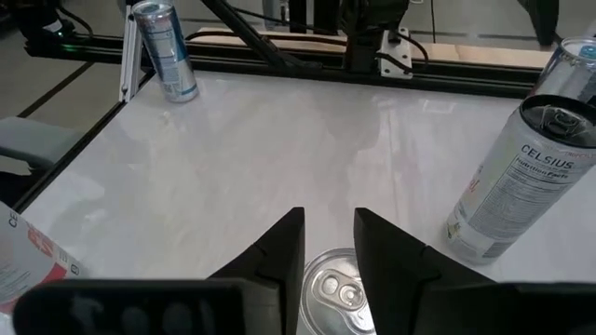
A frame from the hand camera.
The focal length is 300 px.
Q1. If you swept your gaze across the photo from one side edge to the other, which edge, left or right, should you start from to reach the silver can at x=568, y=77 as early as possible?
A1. right

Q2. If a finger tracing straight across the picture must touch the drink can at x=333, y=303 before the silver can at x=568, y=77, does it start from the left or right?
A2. left

